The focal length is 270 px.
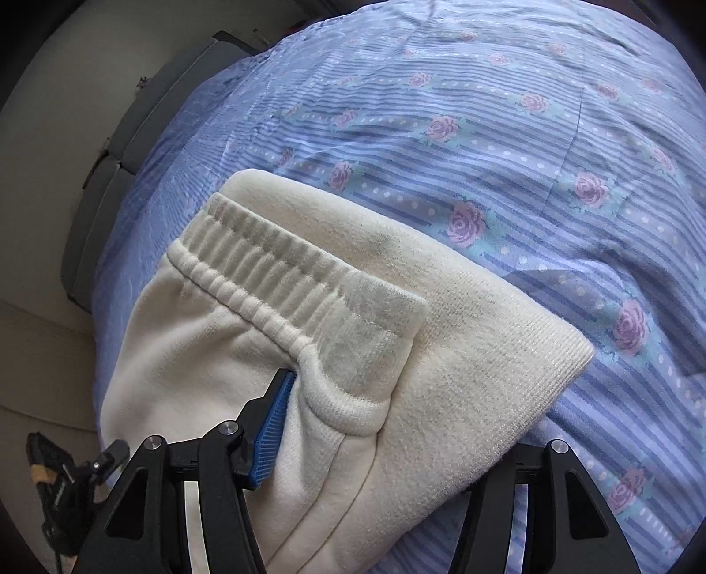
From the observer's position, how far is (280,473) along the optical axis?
2.88 inches

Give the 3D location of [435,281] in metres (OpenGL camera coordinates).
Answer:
(0.025, 0.007, -0.084)

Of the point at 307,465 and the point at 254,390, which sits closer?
the point at 307,465

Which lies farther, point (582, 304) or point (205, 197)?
point (205, 197)

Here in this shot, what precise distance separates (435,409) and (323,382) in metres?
0.04

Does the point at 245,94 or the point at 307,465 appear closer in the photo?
the point at 307,465

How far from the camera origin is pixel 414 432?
0.227ft

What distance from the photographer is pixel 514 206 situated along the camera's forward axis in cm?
9.5

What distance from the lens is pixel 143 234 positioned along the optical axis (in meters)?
0.45

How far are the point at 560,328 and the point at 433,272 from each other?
0.04m

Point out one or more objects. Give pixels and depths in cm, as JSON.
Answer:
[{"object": "pants", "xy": [463, 331], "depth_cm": 7.4}, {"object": "ribbed waistband", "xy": [264, 269], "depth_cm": 10.3}, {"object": "bed", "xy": [529, 132], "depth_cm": 9.5}]

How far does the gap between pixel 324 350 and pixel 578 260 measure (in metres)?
0.10

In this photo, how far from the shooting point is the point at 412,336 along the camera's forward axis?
0.08 m

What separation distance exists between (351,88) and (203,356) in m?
0.23

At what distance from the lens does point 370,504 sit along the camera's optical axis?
66mm

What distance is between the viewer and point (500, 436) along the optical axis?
55mm

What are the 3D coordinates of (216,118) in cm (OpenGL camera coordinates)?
(-32.4, 42.8, -46.2)

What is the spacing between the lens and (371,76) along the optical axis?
0.562 ft
